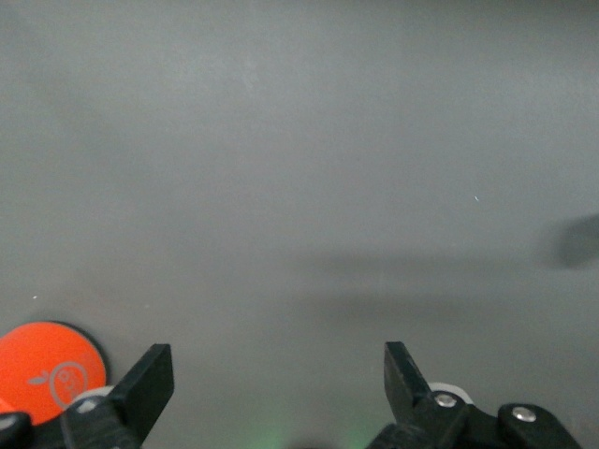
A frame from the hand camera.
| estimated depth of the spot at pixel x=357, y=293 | 23in. |
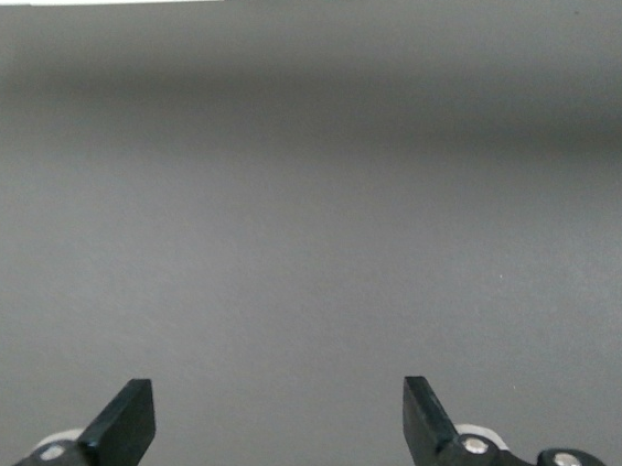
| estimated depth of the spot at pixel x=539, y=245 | 14in. |
